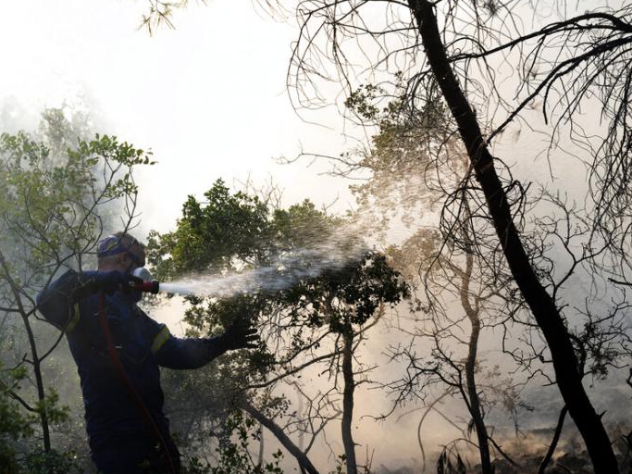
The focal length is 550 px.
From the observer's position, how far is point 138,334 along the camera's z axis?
5119mm

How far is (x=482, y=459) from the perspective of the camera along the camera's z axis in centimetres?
580

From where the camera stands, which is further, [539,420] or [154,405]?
[539,420]

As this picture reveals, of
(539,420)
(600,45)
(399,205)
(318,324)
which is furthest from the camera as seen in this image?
(539,420)

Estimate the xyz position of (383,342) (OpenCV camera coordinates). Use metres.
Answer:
(2.85, 4.47, 23.67)

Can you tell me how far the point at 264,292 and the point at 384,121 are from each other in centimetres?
248

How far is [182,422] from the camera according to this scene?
14.7 meters

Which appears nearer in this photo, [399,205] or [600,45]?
[600,45]

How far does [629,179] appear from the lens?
3110 millimetres

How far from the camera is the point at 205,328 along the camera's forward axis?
1011 cm

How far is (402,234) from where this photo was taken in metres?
8.34

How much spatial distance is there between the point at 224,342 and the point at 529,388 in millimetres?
20788

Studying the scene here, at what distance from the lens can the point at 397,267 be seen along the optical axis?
800 cm

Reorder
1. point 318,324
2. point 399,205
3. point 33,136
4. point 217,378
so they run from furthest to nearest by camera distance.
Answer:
point 33,136 > point 217,378 > point 399,205 > point 318,324

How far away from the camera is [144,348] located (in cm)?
512

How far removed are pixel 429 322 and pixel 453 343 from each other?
32.0ft

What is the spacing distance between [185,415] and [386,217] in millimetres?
9151

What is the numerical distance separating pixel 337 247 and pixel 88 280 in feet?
10.1

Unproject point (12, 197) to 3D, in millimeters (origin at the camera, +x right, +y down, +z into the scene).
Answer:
(-3622, -469, 6356)

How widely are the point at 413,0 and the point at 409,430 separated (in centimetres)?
2004

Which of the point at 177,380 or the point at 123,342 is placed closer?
the point at 123,342

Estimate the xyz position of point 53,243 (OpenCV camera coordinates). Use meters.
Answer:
(-2.61, 0.07, 5.31)

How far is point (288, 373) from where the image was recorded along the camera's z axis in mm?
6795
